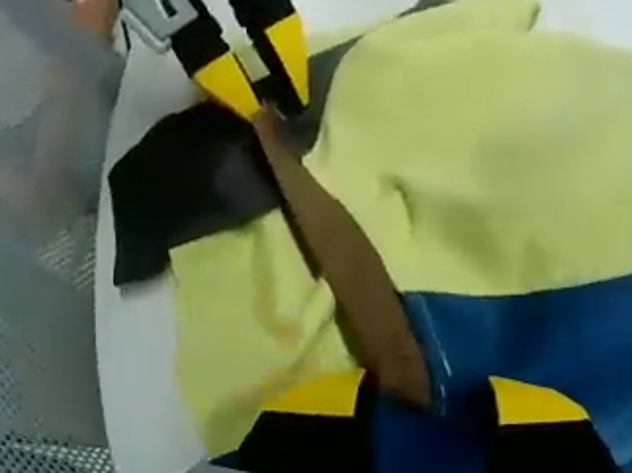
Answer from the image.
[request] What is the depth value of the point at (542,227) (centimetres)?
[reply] Approximately 12.6 centimetres.
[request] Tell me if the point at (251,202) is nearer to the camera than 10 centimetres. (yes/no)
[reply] no
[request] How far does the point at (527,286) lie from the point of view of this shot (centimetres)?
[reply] 12.7 centimetres, roughly.
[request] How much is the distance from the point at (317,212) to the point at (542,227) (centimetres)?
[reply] Just about 8.5 centimetres.
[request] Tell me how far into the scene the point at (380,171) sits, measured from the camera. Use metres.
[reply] About 0.179 metres from the camera.
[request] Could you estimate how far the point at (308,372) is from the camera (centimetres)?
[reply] 13.6 centimetres or so.
